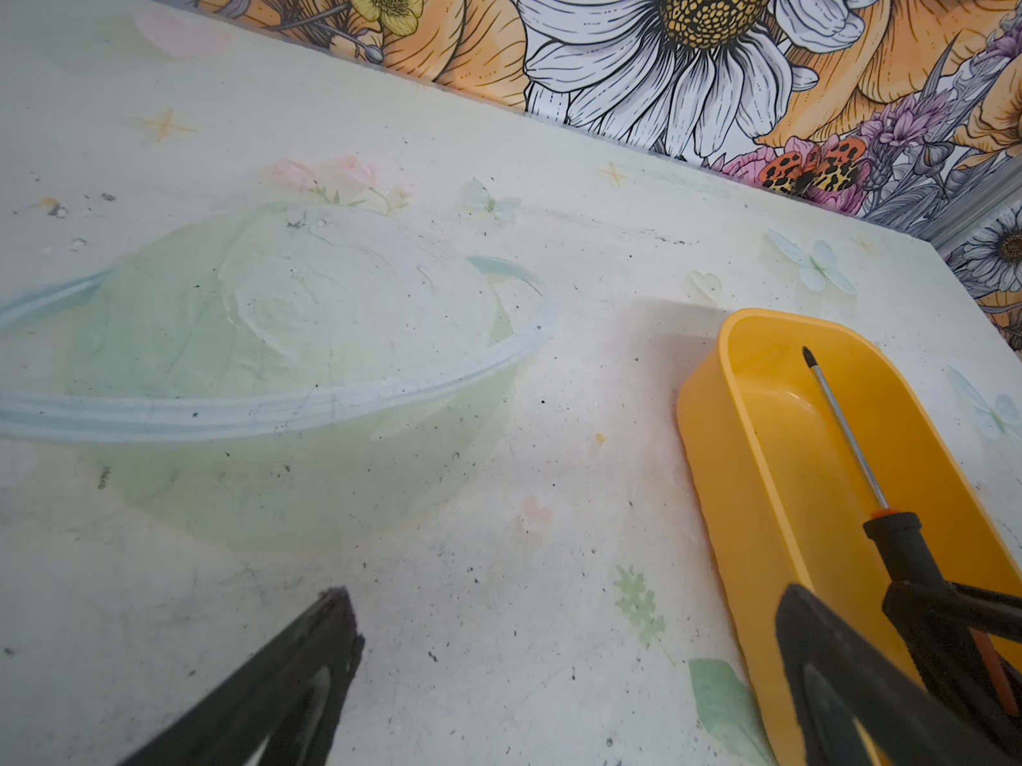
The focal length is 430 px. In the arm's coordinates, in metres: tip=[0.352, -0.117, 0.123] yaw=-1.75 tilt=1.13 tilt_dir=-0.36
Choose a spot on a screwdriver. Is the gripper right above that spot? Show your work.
Screwdriver: pixel (892, 528)
Spot straight below the gripper: (470, 661)
Gap right in the image ≈ 0.191 m
Gap up in the image ≈ 0.051 m
Image right, in the arm's axes = (cos(yaw), sin(yaw)) = (cos(-1.75), sin(-1.75)) = (-0.178, -0.984)
Image up, in the arm's axes = (-sin(yaw), cos(yaw)) = (0.984, -0.178)
Move = gap right × image right + gap up × image up = 0.191 × (-0.178, -0.984) + 0.051 × (0.984, -0.178) = (0.016, -0.197) m
Target = tip + move = (0.352, -0.117) + (0.016, -0.197) = (0.368, -0.314) m
Length of the move = √(0.016² + (-0.197)²) = 0.198 m
Lined up (within 0.02 m)? 0.198 ≥ 0.02, so no
